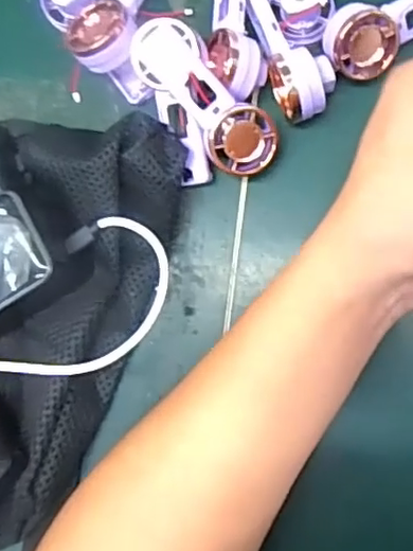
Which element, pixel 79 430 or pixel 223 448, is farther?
pixel 79 430

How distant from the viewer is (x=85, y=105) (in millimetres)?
401

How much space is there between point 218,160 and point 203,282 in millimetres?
74

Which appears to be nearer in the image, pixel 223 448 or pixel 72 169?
pixel 223 448

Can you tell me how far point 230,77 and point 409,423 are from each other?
219mm

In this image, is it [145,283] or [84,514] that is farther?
[145,283]

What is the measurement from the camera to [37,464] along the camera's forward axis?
1.176ft

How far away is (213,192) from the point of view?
38.2 cm

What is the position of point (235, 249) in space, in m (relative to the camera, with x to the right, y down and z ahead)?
(0.018, -0.016, 0.381)

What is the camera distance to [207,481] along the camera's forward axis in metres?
0.289

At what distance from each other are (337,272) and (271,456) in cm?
8.7

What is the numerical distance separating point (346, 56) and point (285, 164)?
72 mm

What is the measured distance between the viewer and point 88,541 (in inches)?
12.03

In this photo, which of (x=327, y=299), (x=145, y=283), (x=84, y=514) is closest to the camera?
(x=327, y=299)

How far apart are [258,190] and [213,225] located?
0.034 m

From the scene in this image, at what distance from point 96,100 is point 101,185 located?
7.7cm

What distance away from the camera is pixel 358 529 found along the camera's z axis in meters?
0.364

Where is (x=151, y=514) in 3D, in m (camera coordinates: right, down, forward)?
(-0.023, 0.103, 0.295)

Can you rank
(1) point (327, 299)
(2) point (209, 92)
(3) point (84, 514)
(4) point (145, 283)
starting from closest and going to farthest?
(1) point (327, 299) < (3) point (84, 514) < (2) point (209, 92) < (4) point (145, 283)

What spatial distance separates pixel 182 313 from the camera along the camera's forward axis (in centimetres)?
38.5

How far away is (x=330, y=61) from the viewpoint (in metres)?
0.348

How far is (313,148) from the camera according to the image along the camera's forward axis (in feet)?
1.222

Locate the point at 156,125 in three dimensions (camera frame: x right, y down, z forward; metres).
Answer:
(-0.028, -0.085, 0.360)
